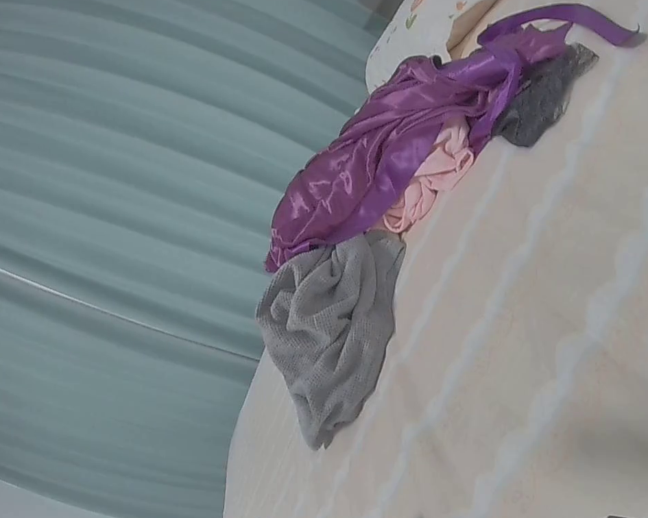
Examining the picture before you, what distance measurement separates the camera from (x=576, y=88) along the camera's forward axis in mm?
212

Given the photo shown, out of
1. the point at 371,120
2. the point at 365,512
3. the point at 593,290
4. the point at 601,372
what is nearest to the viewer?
the point at 601,372

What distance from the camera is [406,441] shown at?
0.734 ft

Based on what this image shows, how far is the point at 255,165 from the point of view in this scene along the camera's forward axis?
1520mm

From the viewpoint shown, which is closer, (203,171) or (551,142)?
(551,142)

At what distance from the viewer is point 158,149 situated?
1.464 m

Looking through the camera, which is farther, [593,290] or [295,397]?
[295,397]

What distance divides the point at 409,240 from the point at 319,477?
285 millimetres

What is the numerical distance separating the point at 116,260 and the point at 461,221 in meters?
1.640

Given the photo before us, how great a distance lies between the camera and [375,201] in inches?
15.54

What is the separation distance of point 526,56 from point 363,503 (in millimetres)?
393

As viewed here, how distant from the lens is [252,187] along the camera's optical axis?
1543 mm

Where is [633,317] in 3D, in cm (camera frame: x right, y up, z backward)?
(12.3, -1.7, -10.8)

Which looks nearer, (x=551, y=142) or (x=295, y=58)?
(x=551, y=142)

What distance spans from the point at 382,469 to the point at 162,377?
1804 millimetres

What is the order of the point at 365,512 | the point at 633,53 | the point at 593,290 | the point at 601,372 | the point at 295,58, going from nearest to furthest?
the point at 601,372, the point at 593,290, the point at 633,53, the point at 365,512, the point at 295,58

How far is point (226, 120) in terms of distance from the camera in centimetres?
146.2

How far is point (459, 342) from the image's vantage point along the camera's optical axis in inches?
8.57

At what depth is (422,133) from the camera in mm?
343

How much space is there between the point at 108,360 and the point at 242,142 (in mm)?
1213

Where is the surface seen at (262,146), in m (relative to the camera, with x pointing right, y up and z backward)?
(-0.257, 0.453, -1.503)

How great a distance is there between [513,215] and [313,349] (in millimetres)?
211

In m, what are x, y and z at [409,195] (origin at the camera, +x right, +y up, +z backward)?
(0.088, 0.069, -0.378)
